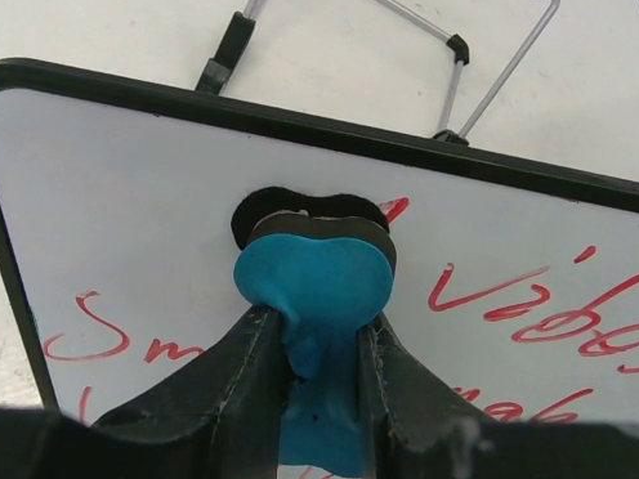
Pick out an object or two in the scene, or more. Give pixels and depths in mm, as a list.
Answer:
- board (571, 244): 128 mm
- blue bone-shaped eraser (317, 282): 125 mm

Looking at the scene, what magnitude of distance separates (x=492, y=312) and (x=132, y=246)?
0.095 metres

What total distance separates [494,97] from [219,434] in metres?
0.409

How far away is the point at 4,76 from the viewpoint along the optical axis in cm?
11.8

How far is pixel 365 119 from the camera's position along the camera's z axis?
37.9 cm

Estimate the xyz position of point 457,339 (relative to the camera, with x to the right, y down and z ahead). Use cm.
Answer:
(3.9, 2.8, 15.4)

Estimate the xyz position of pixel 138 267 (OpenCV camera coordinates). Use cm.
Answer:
(-4.7, 0.7, 14.8)

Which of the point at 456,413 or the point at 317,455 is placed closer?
the point at 456,413

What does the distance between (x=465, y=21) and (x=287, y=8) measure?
5.96 inches

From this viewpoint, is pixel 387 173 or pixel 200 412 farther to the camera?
pixel 387 173

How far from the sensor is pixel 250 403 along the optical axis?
94mm

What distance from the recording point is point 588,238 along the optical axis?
126mm

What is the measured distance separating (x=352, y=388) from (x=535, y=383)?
61mm

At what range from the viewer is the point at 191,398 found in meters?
0.083

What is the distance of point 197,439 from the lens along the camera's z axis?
0.063 meters

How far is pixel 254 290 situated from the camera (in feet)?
0.421

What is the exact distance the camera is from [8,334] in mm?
267

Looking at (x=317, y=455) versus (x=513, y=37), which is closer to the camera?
(x=317, y=455)
